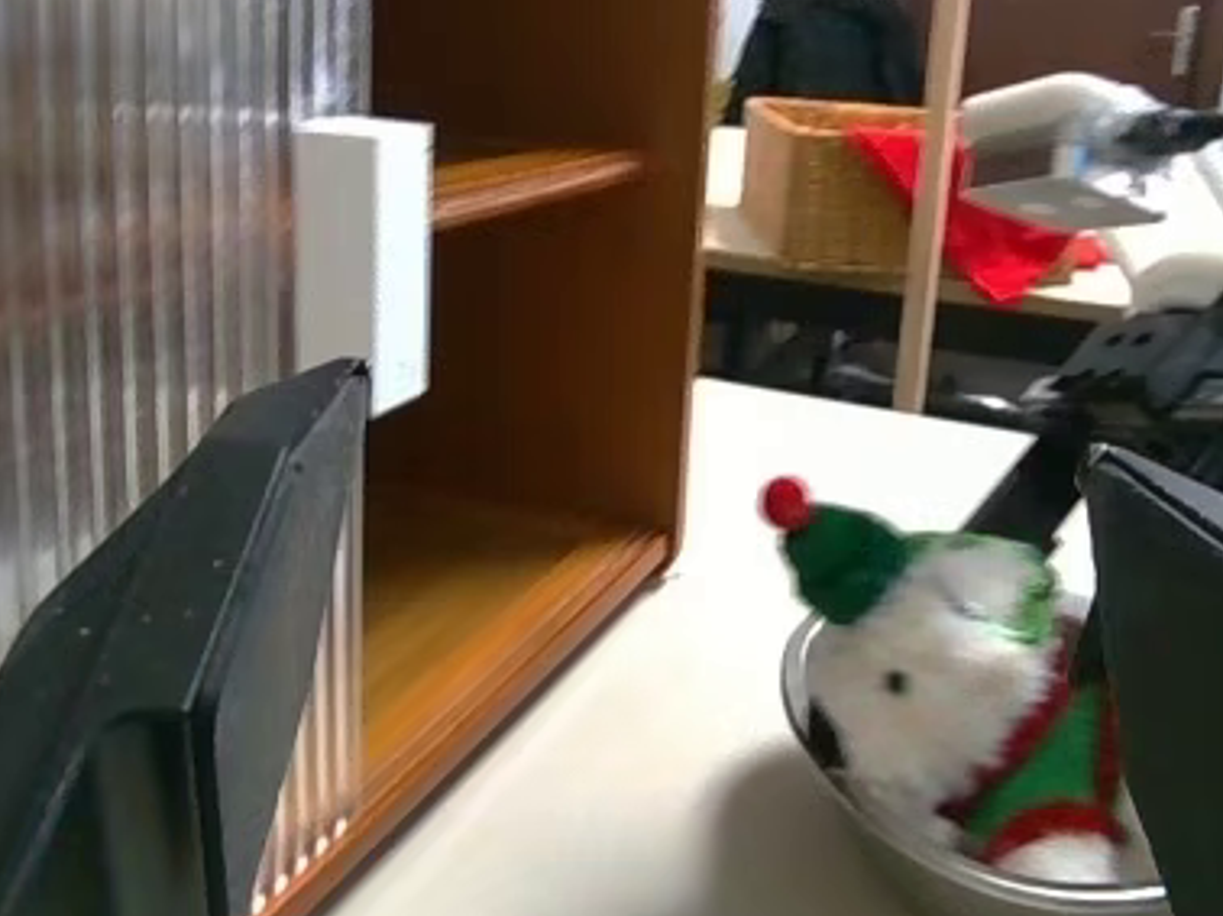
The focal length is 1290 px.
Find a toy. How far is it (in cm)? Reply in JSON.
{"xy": [972, 746], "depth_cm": 31.3}
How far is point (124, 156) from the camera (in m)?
0.214
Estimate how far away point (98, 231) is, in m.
0.211
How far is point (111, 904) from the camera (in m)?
0.070
